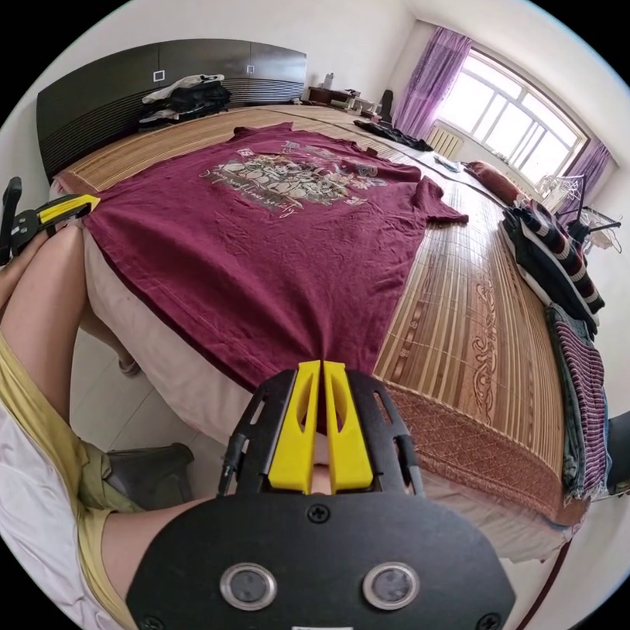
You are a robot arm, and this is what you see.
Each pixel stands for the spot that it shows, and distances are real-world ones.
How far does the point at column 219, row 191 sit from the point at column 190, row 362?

367 mm

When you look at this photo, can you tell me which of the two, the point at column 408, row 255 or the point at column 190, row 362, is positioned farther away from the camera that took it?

the point at column 408, row 255

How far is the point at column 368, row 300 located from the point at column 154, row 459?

868 mm

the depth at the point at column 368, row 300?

326 mm

